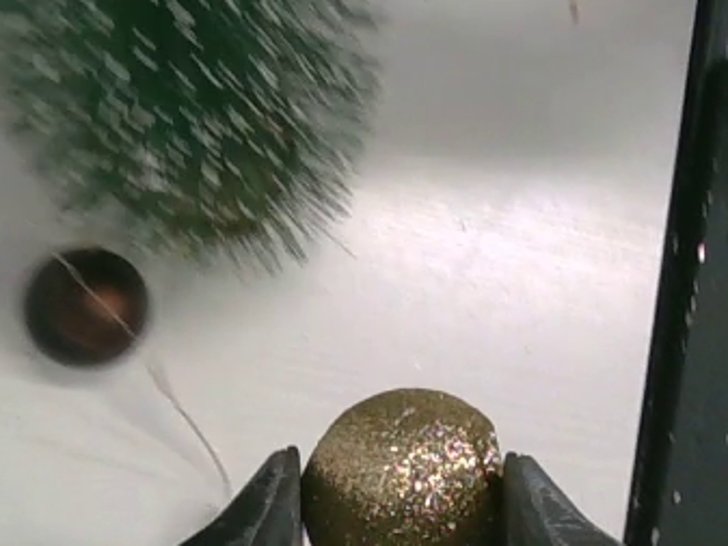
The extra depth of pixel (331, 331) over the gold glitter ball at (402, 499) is 9 inches.
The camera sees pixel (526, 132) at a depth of 16 inches.
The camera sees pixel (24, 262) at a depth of 14 inches.
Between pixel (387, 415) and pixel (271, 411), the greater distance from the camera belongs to pixel (271, 411).
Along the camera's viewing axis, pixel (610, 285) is 15 inches out.
